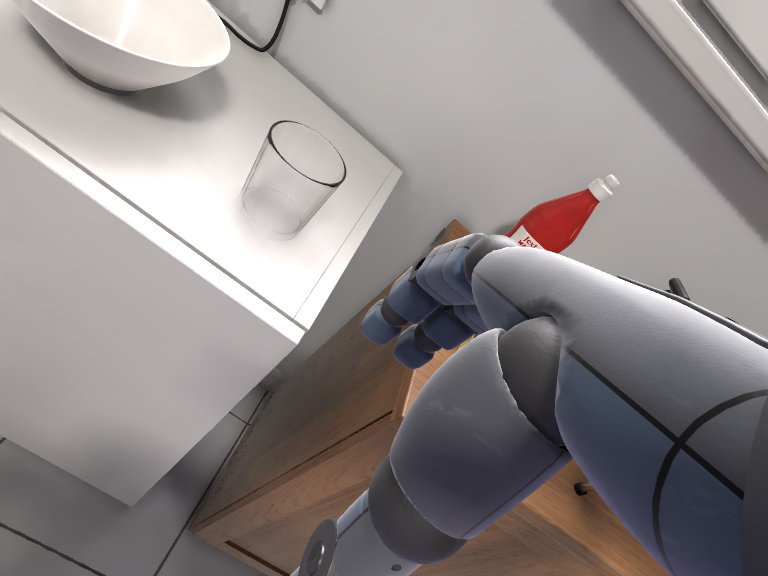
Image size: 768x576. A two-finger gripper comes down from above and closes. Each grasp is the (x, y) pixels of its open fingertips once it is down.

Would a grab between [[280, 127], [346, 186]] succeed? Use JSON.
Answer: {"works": false, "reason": "slips"}

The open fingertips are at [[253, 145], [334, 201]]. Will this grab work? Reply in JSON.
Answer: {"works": true}

